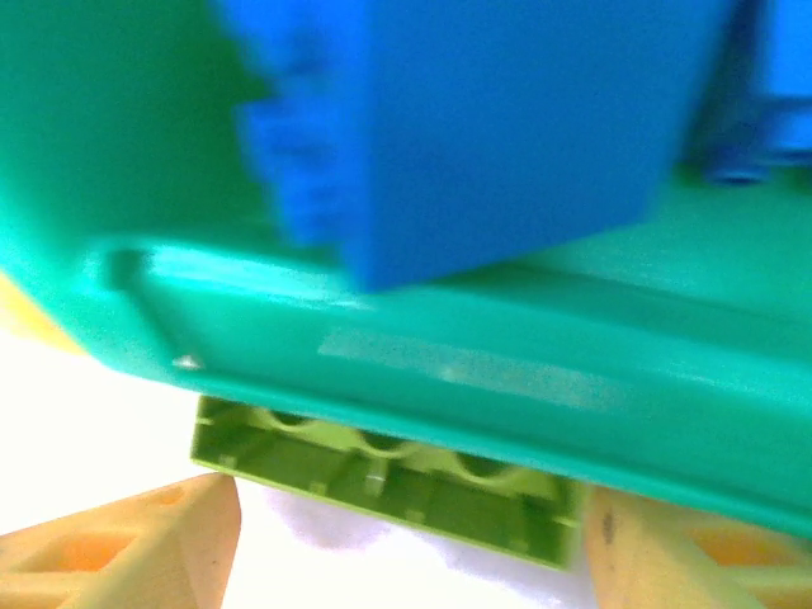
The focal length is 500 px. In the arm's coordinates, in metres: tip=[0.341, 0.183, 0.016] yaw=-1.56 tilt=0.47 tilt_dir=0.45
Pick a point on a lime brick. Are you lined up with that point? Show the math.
Lime brick: pixel (382, 490)
Going straight down, the gripper lands at: (409, 498)
Gap right in the image ≈ -0.002 m
Gap up in the image ≈ 0.005 m
Image right, in the arm's axes = (cos(yaw), sin(yaw)) = (cos(-1.56), sin(-1.56)) = (0.011, -1.000)
Image up, in the arm's axes = (-sin(yaw), cos(yaw)) = (1.000, 0.011)
Move = gap right * image right + gap up * image up = -0.002 * (0.011, -1.000) + 0.005 * (1.000, 0.011) = (0.005, 0.002) m
New position = tip + move = (0.341, 0.183) + (0.005, 0.002) = (0.346, 0.185) m
Distance to move = sqrt(0.005^2 + 0.002^2) = 0.005 m
Lined up (within 0.02 m)? 0.005 < 0.02, so yes
